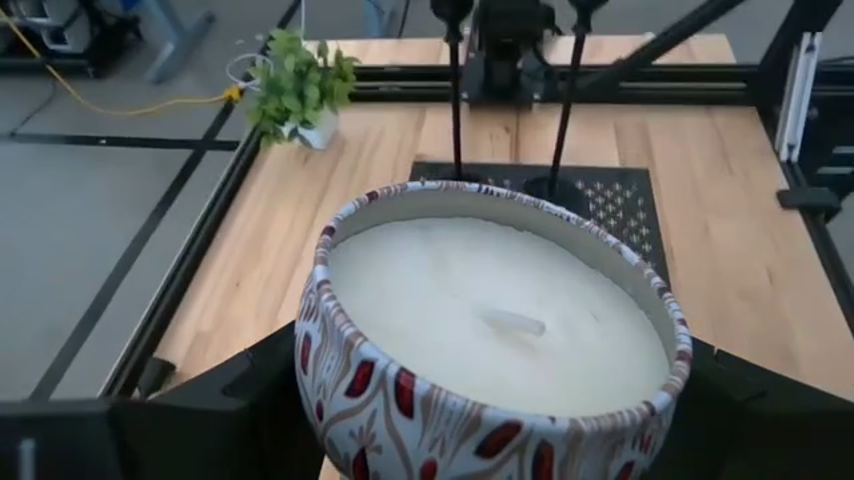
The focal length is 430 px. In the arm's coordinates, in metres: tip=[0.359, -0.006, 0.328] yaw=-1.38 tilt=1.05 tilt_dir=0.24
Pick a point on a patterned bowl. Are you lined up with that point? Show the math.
Patterned bowl: pixel (494, 335)
Spot straight below the gripper: (470, 319)
Error right in the image ≈ 0.004 m
Error up in the image ≈ -0.017 m
Image right, in the arm's axes = (cos(yaw), sin(yaw)) = (cos(-1.38), sin(-1.38)) = (0.190, -0.982)
Image up, in the arm's axes = (-sin(yaw), cos(yaw)) = (0.982, 0.190)
Move = error right * image right + error up * image up = 0.004 * (0.190, -0.982) + (-0.017) * (0.982, 0.190) = (-0.016, -0.007) m
Target = tip + move = (0.359, -0.006) + (-0.016, -0.007) = (0.343, -0.013) m
Distance to move = sqrt((-0.016)^2 + (-0.007)^2) = 0.017 m
Lined up (within 0.02 m)? 0.017 < 0.02, so yes
